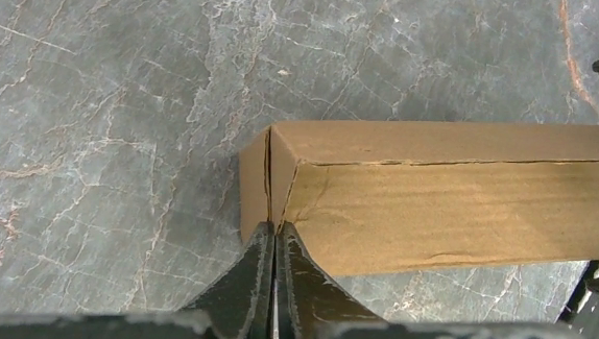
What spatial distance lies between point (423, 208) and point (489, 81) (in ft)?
0.54

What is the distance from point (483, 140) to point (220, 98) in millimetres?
134

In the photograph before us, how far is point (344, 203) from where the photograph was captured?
0.508ft

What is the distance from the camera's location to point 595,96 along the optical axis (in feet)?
1.01

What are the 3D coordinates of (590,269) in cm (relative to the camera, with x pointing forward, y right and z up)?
(29.1, 18.4, -6.4)

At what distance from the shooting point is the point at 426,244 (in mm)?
163

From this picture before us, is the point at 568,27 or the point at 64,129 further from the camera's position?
the point at 568,27

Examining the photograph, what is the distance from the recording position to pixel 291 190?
0.15 meters

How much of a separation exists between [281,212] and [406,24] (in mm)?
178

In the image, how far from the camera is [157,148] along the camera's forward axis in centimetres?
23.2

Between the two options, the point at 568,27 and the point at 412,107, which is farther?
the point at 568,27

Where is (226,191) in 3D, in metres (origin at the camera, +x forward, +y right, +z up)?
(0.239, -0.039, -0.012)

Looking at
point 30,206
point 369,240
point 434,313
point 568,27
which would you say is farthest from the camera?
point 568,27

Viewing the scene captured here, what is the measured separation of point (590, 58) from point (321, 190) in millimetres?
261

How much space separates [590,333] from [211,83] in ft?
0.91

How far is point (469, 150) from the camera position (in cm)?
17.5

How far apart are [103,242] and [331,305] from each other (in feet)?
0.57

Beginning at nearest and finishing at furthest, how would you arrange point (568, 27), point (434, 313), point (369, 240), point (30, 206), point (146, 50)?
1. point (369, 240)
2. point (30, 206)
3. point (146, 50)
4. point (434, 313)
5. point (568, 27)

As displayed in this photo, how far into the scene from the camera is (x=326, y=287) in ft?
0.30

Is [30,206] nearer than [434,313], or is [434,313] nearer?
[30,206]

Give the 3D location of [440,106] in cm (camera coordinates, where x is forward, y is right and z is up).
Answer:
(27.8, 8.5, 3.8)

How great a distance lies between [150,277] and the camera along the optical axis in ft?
0.73

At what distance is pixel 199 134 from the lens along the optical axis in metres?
0.24
